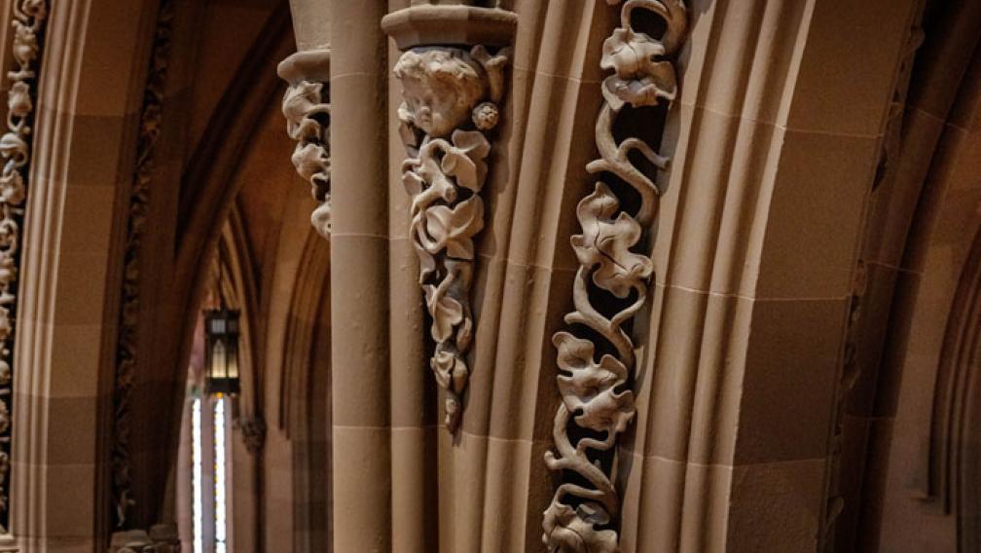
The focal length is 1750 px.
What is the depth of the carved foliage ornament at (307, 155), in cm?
348.2
